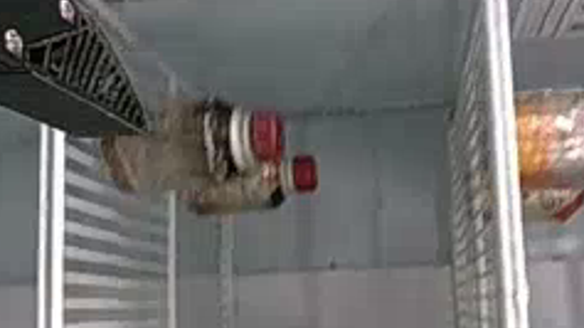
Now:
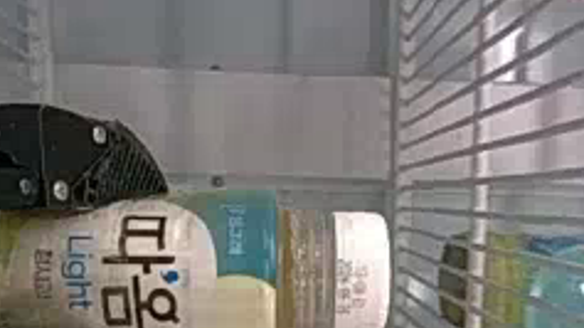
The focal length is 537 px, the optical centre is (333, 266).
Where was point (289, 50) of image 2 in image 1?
[380, 251]
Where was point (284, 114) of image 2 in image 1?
[378, 296]
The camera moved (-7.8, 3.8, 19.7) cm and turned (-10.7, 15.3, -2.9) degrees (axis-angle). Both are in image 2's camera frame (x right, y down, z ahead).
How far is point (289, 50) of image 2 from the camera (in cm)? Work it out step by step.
Same point in image 1: (380, 251)
Lens distortion: small
Without the rotation = (380, 251) rotated by (10.7, -15.3, 2.9) degrees = (238, 146)
Parallax in y = 146 - 50 = 96 px
Pixels from centre = 146 - 266 = -120 px
Depth = (focal length * move down - pixels from centre * move ahead) / parallax = (537 * 3.8 - (-120) * 19.7) / 96 = (2040.6 - (-2364)) / 96 = 4404.6 / 96 = 45.9 cm
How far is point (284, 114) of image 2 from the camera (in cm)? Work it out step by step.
Same point in image 1: (378, 296)
Lens distortion: small
Without the rotation = (378, 296) rotated by (10.7, -15.3, 2.9) degrees = (234, 193)
Parallax in y = 193 - 114 = 79 px
Pixels from centre = 193 - 266 = -73 px
Depth = (focal length * move down - pixels from centre * move ahead) / parallax = (537 * 3.8 - (-73) * 19.7) / 79 = (2040.6 - (-1438.1)) / 79 = 3478.7 / 79 = 44.0 cm
